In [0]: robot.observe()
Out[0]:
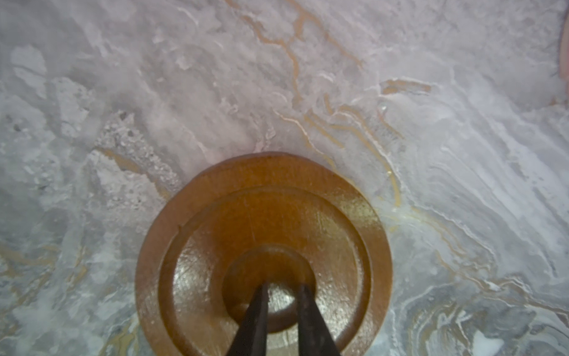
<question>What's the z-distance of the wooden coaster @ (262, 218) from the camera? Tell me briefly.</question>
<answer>Close to 8.7 centimeters.</answer>
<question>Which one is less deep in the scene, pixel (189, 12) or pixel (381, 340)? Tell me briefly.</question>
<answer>Going with pixel (189, 12).</answer>
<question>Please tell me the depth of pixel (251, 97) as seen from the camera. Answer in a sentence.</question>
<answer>That's 8.6 centimeters.</answer>
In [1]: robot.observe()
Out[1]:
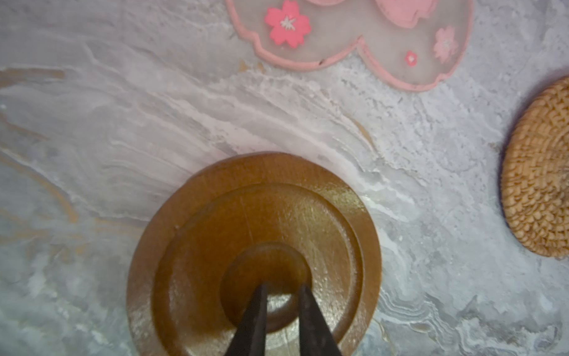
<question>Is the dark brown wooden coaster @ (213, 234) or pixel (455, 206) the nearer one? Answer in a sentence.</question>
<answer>I'd say the dark brown wooden coaster @ (213, 234).</answer>
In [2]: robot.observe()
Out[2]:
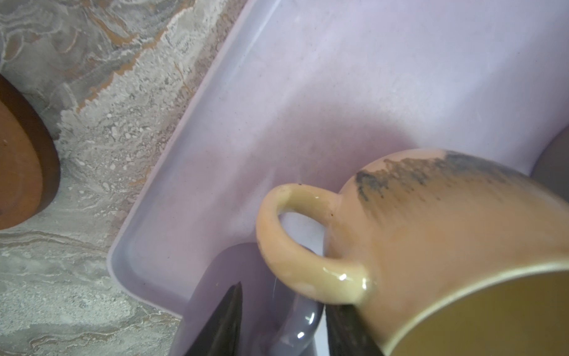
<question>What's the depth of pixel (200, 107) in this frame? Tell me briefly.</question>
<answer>Maybe 11.1 centimeters.</answer>
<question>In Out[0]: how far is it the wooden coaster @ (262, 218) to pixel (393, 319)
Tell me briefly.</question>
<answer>Somewhere around 9.0 centimeters.</answer>
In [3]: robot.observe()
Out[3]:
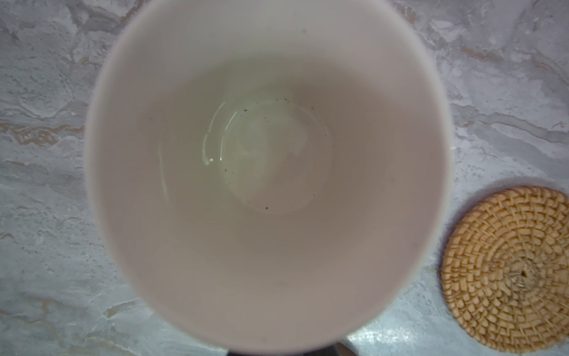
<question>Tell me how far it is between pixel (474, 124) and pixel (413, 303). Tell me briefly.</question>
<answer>Estimated: 12.3 centimeters.</answer>
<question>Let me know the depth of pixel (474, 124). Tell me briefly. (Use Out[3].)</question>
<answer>Estimated at 14.1 centimeters.</answer>
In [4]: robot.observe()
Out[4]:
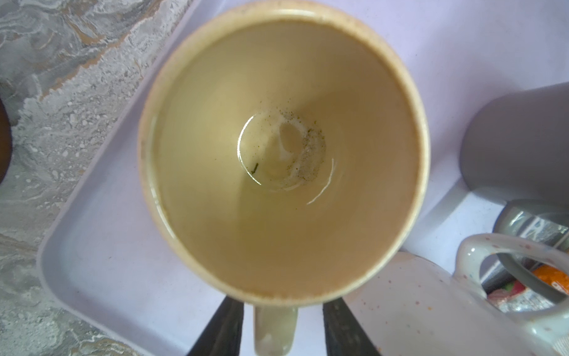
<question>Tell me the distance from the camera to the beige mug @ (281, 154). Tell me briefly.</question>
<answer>About 13.1 centimeters.</answer>
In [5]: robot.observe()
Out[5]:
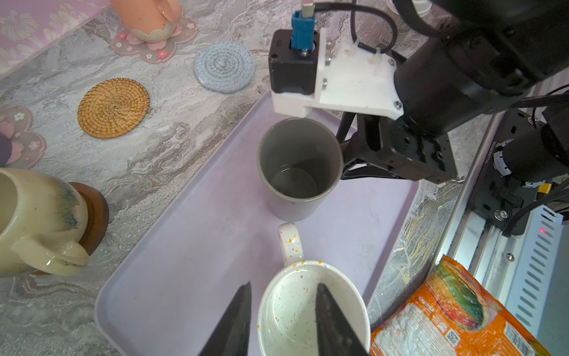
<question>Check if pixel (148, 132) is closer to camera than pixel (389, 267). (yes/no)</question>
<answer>no</answer>
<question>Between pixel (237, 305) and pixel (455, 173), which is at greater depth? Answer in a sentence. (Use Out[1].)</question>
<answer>That's pixel (455, 173).</answer>
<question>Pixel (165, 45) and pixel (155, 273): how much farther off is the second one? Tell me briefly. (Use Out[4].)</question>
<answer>2.3 centimeters, approximately.</answer>
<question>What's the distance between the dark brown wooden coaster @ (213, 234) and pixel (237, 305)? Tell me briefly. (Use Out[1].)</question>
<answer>Roughly 3.2 centimeters.</answer>
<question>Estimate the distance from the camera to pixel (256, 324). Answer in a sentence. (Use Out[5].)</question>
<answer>I'd say 24.6 centimeters.</answer>
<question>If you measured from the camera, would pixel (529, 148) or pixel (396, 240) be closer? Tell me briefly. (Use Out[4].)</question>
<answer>Pixel (396, 240), I think.</answer>
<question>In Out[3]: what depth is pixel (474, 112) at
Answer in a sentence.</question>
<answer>It's about 14.0 centimeters away.</answer>
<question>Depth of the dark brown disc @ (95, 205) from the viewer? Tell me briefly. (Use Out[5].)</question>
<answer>Around 27.7 centimeters.</answer>
